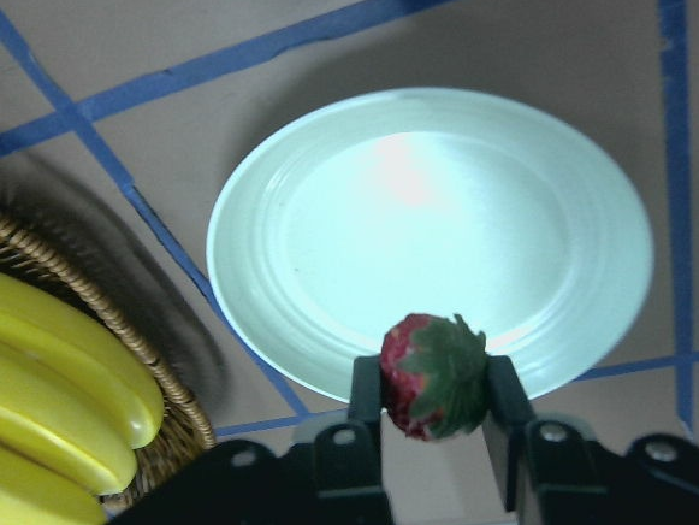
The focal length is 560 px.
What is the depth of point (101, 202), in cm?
26.4
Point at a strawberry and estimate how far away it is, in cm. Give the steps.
Pixel: (431, 357)
Edges: (433, 316), (433, 438)
Size in the image = 438 - 316 = 122 px
Actual size: about 3.0 cm
Depth = focal length * actual size / size in the image = 560 * 3.0 / 122 = 13.8 cm
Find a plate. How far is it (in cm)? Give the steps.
Pixel: (437, 200)
Edges: (207, 247), (651, 239)
Size in the image = sqrt((651 - 207)^2 + (247 - 239)^2) = 444 px
Actual size: about 18.7 cm
Depth = focal length * actual size / size in the image = 560 * 18.7 / 444 = 23.6 cm
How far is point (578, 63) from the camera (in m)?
0.21
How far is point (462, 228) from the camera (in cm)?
25.5
